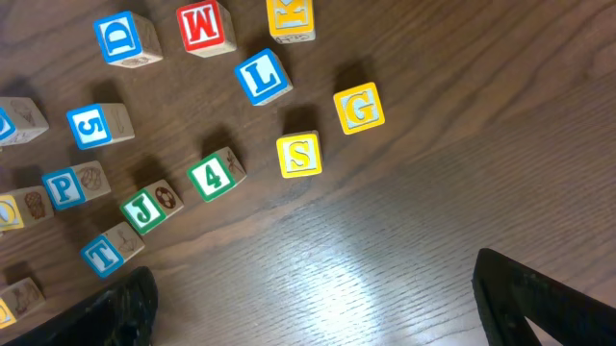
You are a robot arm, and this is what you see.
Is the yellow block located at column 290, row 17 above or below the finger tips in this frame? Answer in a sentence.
In the frame, the yellow block located at column 290, row 17 is above the finger tips.
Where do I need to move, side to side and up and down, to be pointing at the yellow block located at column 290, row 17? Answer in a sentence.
Shift it 11 mm to the left and 78 mm up.
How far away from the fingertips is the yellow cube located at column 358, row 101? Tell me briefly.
My estimate: 153 mm.
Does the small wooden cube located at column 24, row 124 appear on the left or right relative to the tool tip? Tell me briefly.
My answer: left.
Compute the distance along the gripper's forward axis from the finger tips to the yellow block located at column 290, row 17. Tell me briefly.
Close to 162 mm.
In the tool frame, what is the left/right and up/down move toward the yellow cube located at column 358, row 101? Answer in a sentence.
The sideways and vertical offset from the gripper's axis to the yellow cube located at column 358, row 101 is 36 mm to the right and 25 mm up.
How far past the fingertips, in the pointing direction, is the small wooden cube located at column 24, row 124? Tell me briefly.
Close to 171 mm.
